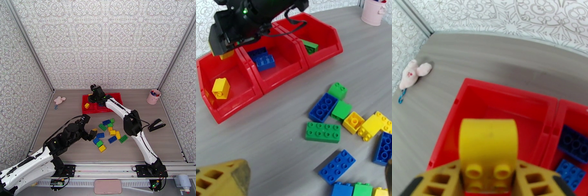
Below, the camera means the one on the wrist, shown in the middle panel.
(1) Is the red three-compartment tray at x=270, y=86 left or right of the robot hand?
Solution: Left.
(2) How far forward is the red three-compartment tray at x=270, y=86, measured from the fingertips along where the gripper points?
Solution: 0.239 m.
